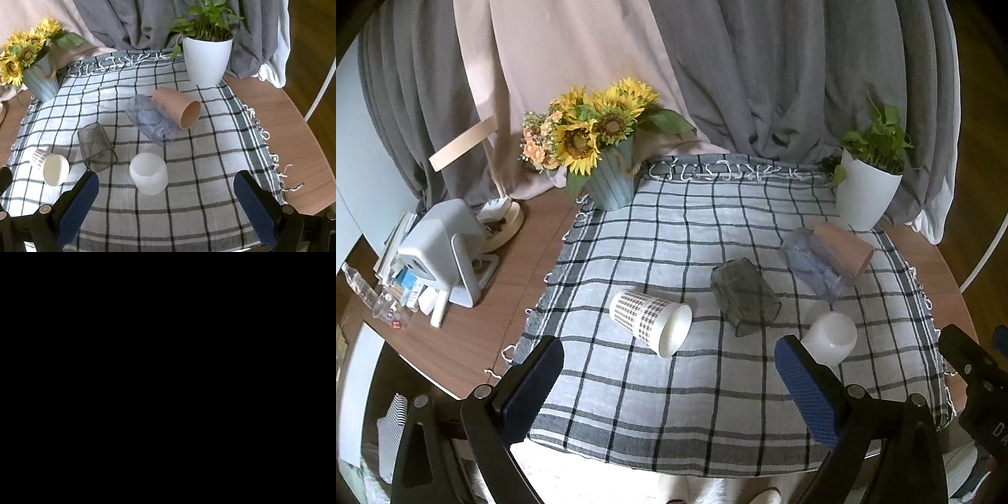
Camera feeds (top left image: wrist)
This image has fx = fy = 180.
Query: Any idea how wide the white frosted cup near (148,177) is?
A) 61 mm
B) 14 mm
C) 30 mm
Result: A
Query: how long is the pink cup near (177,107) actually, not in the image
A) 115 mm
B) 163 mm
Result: A
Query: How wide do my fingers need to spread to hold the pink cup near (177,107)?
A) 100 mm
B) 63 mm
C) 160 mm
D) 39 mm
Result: B
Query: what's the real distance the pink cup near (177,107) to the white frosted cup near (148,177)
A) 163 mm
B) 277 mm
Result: A
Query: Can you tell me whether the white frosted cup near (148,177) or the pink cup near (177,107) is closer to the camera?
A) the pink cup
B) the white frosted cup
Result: B
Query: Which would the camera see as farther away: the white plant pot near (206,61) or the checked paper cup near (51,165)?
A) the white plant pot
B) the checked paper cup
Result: A
